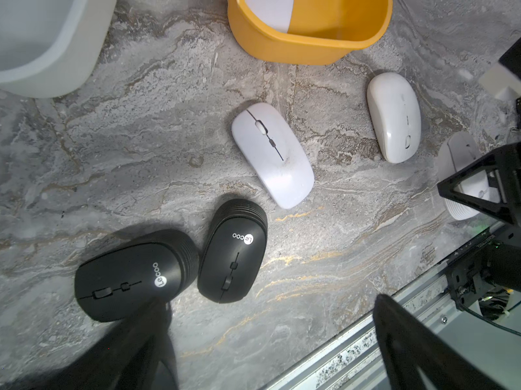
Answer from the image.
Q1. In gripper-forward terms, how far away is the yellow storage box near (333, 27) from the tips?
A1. 25.9 cm

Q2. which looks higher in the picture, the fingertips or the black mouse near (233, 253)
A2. the black mouse near (233, 253)

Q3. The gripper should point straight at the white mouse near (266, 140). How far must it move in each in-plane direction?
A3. 0.6 cm left and 2.8 cm up

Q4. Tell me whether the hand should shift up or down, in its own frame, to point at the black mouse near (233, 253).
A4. down

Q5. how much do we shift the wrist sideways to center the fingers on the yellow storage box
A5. 7.5 cm right

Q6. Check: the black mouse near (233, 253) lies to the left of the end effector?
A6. yes

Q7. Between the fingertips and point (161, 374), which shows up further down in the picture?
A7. point (161, 374)

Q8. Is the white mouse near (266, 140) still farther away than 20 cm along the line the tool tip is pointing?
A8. no

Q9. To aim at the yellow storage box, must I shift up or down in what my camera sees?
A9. up

